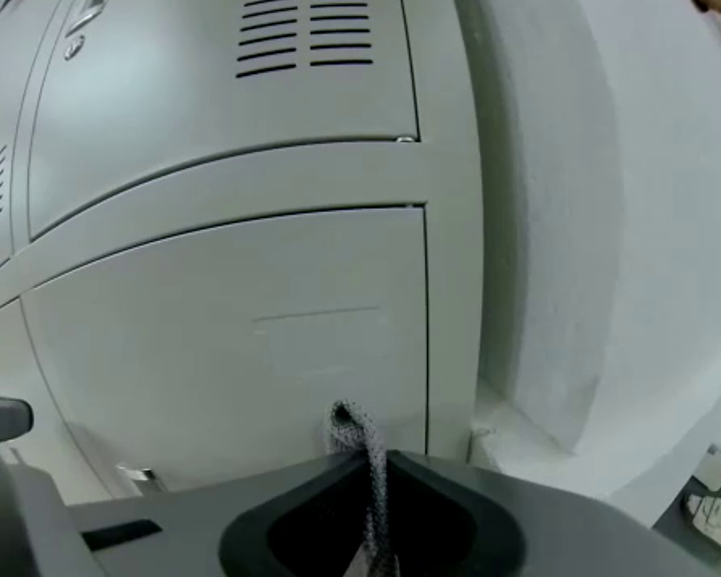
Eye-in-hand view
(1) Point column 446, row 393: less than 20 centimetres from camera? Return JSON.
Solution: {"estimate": true}
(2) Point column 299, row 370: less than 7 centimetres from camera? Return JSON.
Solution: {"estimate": false}
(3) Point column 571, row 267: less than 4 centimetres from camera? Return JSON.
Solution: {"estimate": false}
